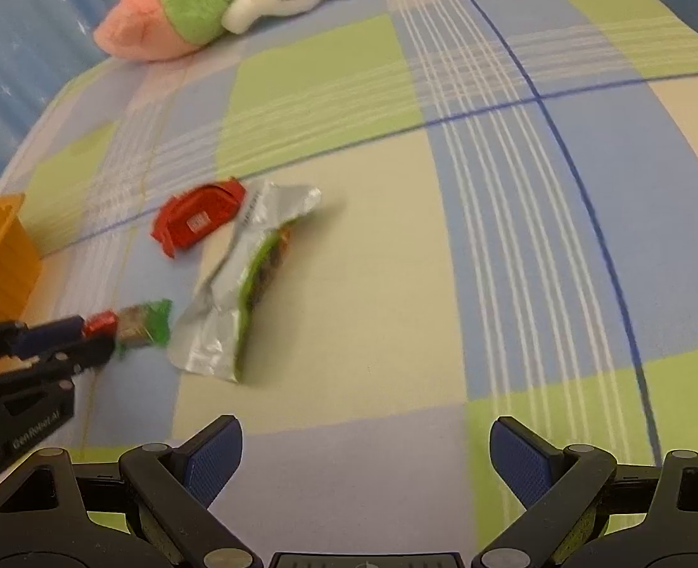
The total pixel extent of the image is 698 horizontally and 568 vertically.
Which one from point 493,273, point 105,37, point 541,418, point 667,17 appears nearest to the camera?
point 541,418

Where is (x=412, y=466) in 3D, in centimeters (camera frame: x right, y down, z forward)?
(2.5, 7.2, 17.7)

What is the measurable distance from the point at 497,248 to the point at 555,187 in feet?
0.159

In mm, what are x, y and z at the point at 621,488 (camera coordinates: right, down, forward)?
(54, 40, 76)

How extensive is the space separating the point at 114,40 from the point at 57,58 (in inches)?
13.38

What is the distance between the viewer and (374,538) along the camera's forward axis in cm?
16.6

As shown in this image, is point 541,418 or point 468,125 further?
point 468,125

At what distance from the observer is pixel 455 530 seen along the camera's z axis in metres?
0.157

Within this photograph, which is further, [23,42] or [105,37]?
[23,42]

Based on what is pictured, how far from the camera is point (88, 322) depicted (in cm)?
26.4

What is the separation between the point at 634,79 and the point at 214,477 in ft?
1.030

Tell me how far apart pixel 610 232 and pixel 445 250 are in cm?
8.2

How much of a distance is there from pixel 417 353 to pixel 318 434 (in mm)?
55

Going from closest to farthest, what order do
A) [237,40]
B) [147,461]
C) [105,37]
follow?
[147,461]
[237,40]
[105,37]

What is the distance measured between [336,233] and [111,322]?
147 mm

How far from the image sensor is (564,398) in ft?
0.557

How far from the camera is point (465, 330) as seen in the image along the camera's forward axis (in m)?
0.201

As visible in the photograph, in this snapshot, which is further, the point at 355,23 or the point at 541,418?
the point at 355,23

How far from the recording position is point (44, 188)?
443mm

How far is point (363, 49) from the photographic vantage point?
353 mm

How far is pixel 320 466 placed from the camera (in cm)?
19.0

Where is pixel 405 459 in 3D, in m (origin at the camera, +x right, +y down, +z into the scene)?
(0.022, 0.070, 0.180)

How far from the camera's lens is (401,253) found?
0.235 meters
